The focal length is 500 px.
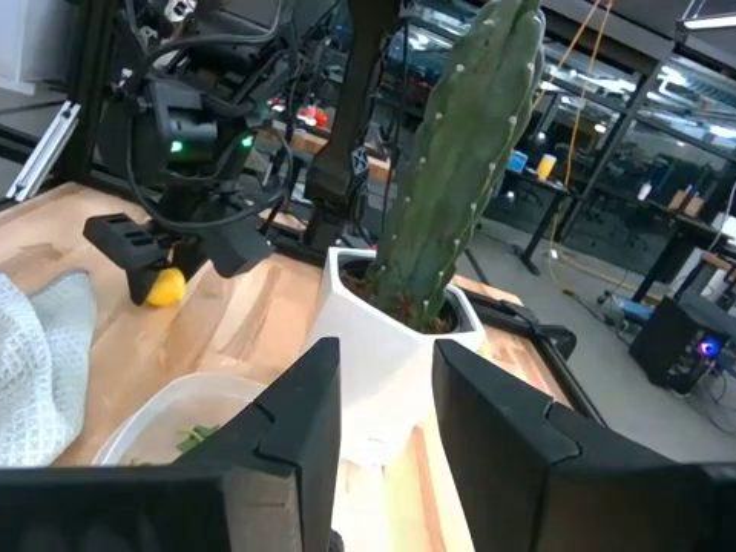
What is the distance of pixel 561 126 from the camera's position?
4.825m

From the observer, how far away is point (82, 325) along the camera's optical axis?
1.310 ft

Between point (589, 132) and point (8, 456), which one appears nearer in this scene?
point (8, 456)

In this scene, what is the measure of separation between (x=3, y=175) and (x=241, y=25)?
45.6 centimetres

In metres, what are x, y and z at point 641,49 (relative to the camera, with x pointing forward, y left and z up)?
(4.546, -2.466, 2.041)

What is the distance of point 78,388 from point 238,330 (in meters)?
0.193

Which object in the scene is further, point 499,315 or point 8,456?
point 499,315

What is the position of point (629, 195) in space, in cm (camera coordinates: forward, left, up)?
(496.9, -256.5, 79.1)

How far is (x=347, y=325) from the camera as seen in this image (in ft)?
1.204

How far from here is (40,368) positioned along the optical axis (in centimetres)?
31.1

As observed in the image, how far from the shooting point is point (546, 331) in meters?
0.794

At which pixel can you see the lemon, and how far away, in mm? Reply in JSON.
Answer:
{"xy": [166, 287], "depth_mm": 481}

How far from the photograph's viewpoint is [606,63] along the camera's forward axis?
4.611m

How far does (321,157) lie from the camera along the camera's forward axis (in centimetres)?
67.3

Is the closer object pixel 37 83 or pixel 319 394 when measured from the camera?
pixel 319 394

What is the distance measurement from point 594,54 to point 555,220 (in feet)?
5.084

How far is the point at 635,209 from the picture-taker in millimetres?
4987

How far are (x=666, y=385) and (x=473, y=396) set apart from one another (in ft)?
12.533
